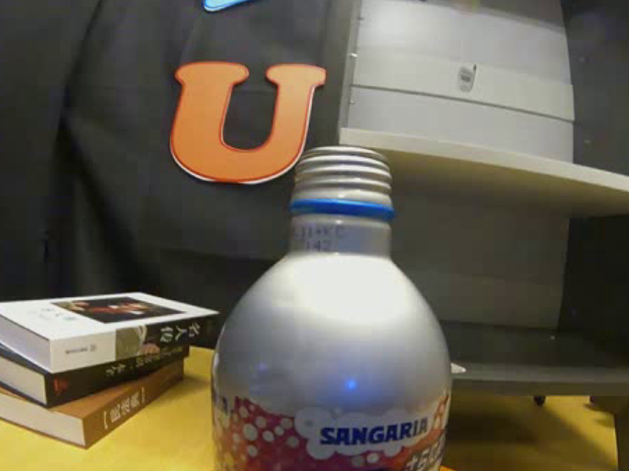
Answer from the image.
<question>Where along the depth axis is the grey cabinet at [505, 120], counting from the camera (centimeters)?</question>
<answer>57 cm</answer>
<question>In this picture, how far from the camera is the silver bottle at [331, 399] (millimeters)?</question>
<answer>82 mm</answer>
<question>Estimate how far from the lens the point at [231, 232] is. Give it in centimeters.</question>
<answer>76 cm</answer>
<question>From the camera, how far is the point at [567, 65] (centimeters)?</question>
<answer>57 cm</answer>
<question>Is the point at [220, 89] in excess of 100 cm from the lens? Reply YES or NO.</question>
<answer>NO</answer>
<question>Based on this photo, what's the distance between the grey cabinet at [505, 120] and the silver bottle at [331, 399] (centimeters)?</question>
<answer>60 cm</answer>
